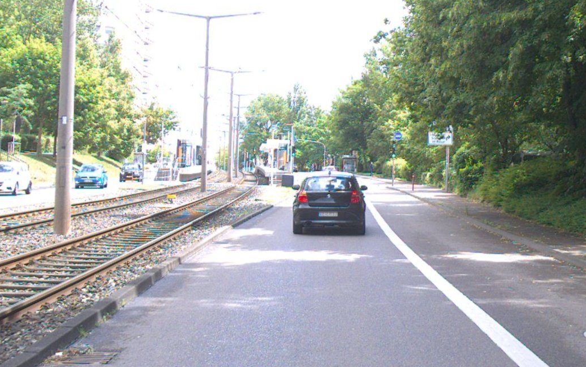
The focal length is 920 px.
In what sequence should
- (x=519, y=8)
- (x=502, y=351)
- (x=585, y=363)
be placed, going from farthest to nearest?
1. (x=519, y=8)
2. (x=502, y=351)
3. (x=585, y=363)

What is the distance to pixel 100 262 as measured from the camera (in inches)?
611

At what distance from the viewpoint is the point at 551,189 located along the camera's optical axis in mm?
29925

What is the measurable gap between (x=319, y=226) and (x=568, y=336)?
12120 millimetres

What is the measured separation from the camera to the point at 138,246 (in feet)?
61.3

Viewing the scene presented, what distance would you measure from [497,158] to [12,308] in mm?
28724

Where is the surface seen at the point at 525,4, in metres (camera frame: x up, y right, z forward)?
(3.60, 4.93, 19.09)

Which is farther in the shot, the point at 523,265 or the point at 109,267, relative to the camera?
the point at 523,265

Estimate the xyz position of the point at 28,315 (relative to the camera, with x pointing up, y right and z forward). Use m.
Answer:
(-1.29, -2.71, 9.60)

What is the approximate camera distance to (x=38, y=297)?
11572mm

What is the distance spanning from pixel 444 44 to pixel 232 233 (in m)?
6.31

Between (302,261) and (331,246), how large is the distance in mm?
2767

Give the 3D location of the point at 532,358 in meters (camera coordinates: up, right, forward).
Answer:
(-1.37, 1.98, 7.49)

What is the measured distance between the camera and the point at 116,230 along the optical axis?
21496 millimetres

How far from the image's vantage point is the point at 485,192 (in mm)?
36575

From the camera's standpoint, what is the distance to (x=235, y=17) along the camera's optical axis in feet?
180

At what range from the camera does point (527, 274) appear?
13.6 m

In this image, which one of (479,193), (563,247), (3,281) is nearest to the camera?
(3,281)

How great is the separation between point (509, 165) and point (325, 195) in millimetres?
18630

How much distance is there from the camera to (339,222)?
67.0ft

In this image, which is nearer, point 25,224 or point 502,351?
point 502,351

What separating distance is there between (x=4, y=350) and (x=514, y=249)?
12178 millimetres

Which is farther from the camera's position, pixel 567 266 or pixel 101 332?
pixel 567 266
